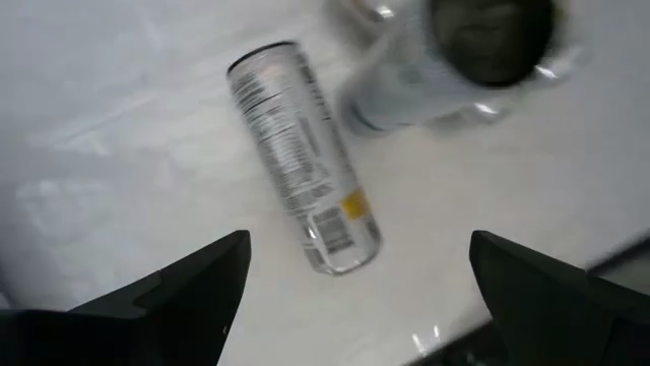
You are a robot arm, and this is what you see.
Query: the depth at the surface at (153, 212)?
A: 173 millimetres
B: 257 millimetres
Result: B
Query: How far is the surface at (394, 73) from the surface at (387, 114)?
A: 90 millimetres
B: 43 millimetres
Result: B
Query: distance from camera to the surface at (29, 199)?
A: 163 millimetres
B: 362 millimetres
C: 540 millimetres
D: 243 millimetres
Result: D
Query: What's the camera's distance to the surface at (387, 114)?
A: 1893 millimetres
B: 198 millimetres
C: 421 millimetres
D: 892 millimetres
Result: B
